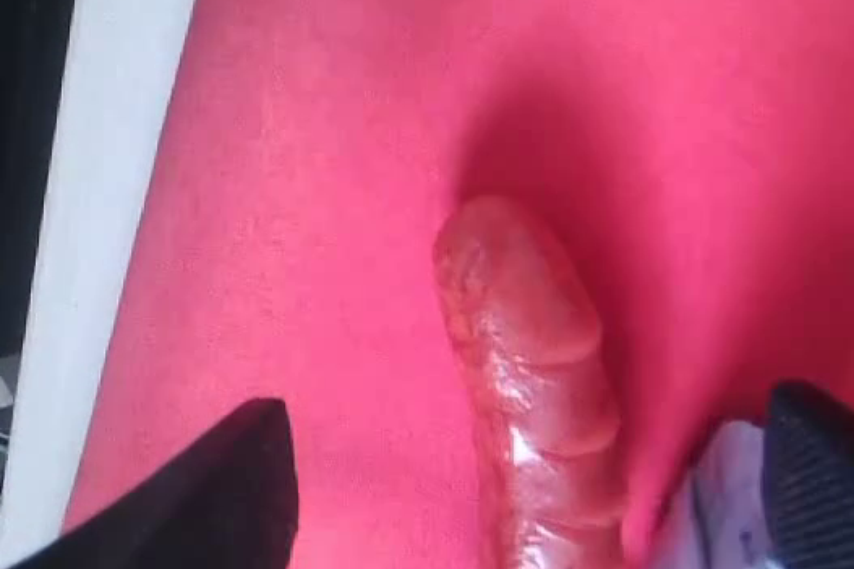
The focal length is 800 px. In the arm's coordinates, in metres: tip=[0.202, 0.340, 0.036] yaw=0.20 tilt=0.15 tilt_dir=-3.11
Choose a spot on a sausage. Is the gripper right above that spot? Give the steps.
Sausage: pixel (527, 422)
Going straight down, the gripper lands at: (538, 392)
Error right in the picture ≈ -0.001 m
Error up in the picture ≈ -0.006 m
Picture right, in the arm's axes = (cos(yaw), sin(yaw)) = (cos(0.20), sin(0.20)) = (0.980, 0.199)
Picture up, in the arm's axes = (-sin(yaw), cos(yaw)) = (-0.199, 0.980)
Move = error right * picture right + error up * picture up = -0.001 * (0.980, 0.199) + (-0.006) * (-0.199, 0.980) = (0.000, -0.006) m
Target = tip + move = (0.202, 0.340) + (0.000, -0.006) = (0.202, 0.334) m
Distance to move = sqrt(0.000^2 + (-0.006)^2) = 0.006 m
Lined up (within 0.02 m)? 0.006 < 0.02, so yes
